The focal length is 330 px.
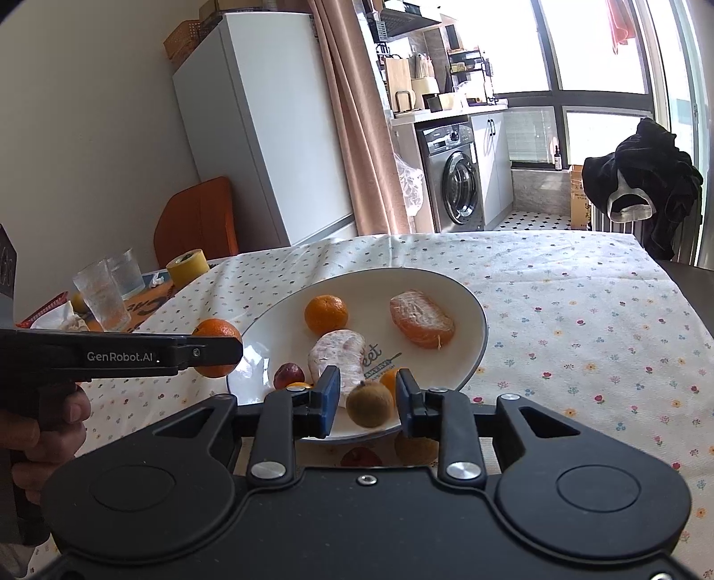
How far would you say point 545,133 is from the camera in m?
2.215

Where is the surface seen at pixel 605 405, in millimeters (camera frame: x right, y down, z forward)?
(164, 76, 176)

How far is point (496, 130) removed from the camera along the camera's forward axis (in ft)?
7.098

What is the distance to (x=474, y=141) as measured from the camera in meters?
1.911

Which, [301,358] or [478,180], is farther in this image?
[478,180]

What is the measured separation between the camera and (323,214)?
3.922 feet

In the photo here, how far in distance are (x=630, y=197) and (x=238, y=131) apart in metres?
1.310

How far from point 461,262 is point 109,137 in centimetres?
142.0

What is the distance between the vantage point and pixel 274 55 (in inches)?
34.94

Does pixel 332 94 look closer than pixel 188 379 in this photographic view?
No

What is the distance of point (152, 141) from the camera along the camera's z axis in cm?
109.3

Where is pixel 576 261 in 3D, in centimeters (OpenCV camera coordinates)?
(25.1, -4.0, 34.0)

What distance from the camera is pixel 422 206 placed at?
1.569 meters

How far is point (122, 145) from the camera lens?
997mm

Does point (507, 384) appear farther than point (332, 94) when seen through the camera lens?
No

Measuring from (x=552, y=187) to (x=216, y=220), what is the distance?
8.190ft

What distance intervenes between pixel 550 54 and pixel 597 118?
0.610 m
